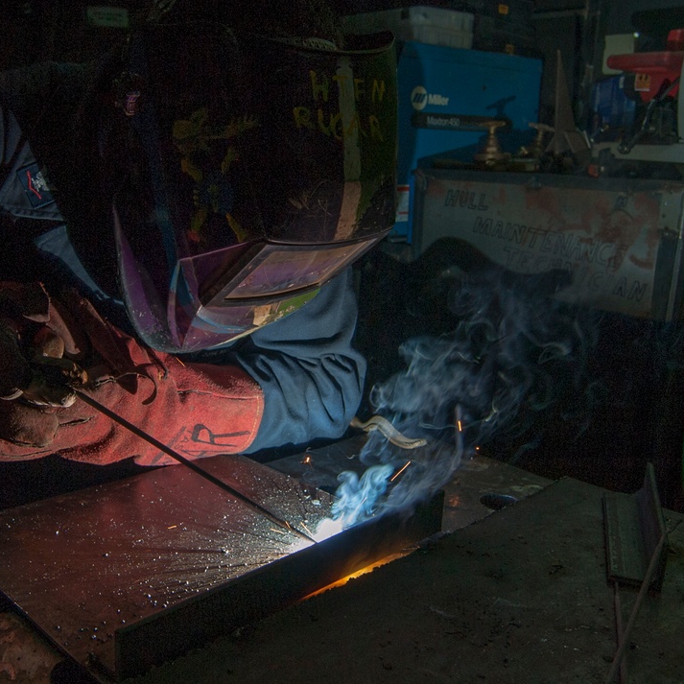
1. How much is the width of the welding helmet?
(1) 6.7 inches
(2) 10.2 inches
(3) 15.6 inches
(2) 10.2 inches
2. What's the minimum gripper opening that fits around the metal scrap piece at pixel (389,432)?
0.7 inches.
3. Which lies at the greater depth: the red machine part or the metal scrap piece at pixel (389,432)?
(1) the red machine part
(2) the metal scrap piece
(1) the red machine part
